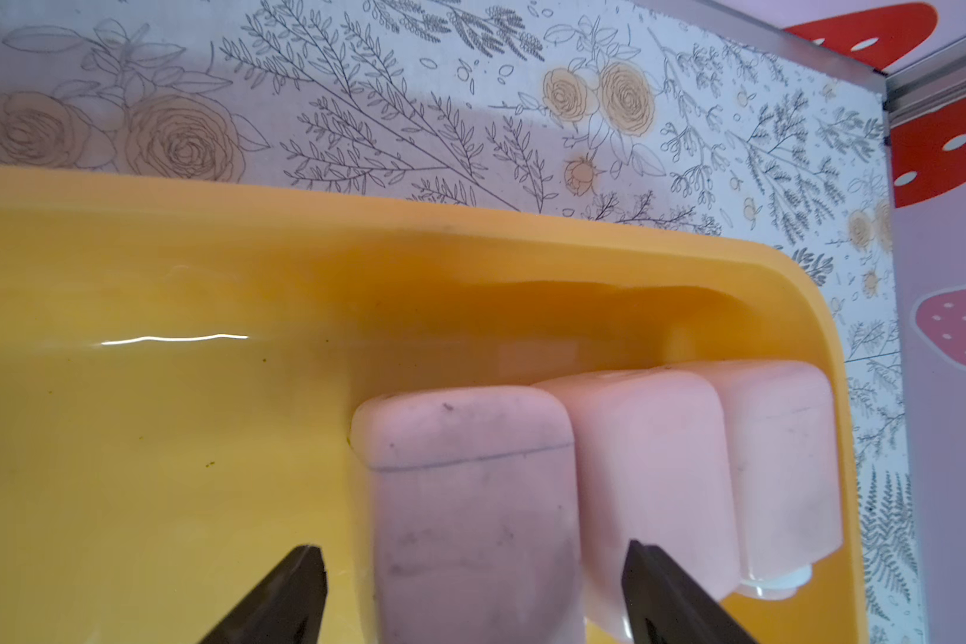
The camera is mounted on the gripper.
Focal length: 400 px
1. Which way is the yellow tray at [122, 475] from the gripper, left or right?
Left.
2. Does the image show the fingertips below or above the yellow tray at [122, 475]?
Below.
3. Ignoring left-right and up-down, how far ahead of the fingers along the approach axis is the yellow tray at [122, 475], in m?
0.04 m forward.
